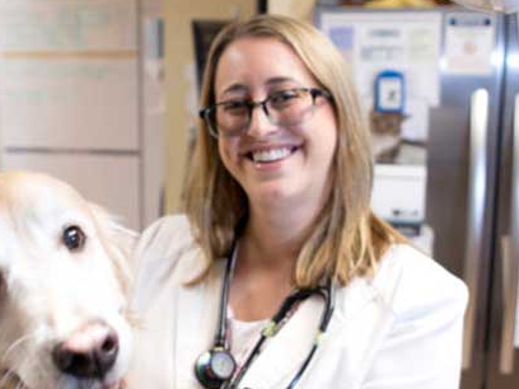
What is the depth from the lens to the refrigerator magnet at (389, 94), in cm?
242.6
